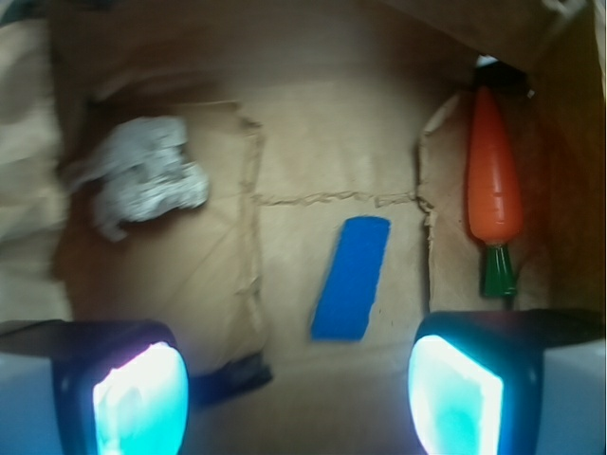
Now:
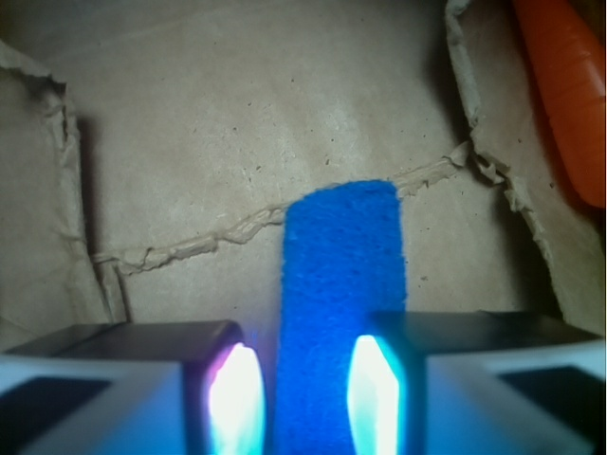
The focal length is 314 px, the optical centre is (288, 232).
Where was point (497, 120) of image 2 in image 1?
[438, 183]
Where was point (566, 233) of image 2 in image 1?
[456, 245]
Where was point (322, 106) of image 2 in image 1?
[358, 155]
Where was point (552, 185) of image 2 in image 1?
[460, 221]
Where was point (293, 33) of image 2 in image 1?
[355, 117]
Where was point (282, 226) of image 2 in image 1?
[325, 202]
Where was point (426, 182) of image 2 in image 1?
[394, 202]
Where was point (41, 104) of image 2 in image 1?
[246, 130]
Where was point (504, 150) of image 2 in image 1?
[437, 197]
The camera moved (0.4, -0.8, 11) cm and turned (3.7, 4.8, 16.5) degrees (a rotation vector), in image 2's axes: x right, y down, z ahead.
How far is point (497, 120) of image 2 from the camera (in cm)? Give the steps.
In image 1: (438, 183)
Lens distortion: too large to triangulate
Depth ≈ 8.9 cm
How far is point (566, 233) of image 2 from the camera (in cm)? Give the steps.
In image 1: (456, 245)
Lens distortion: too large to triangulate
Depth ≈ 8.7 cm
